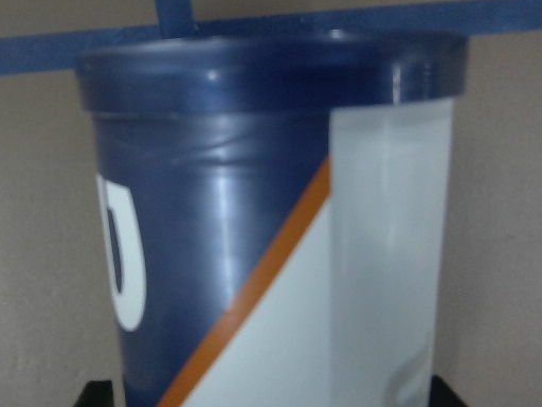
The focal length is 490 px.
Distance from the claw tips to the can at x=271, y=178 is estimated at 91 millimeters.
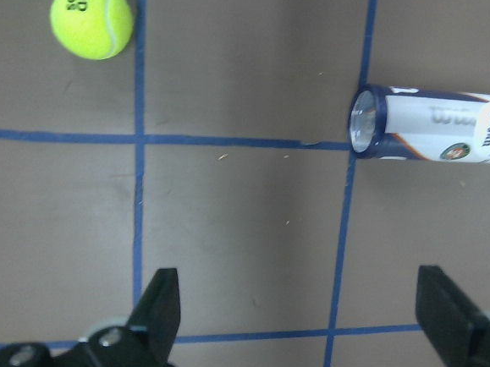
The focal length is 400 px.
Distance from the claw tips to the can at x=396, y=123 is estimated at 266 millimeters.
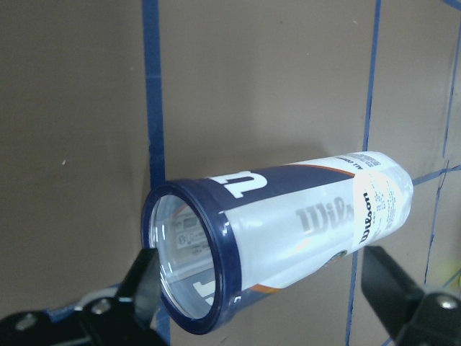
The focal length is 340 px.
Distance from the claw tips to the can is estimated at 17 millimeters.
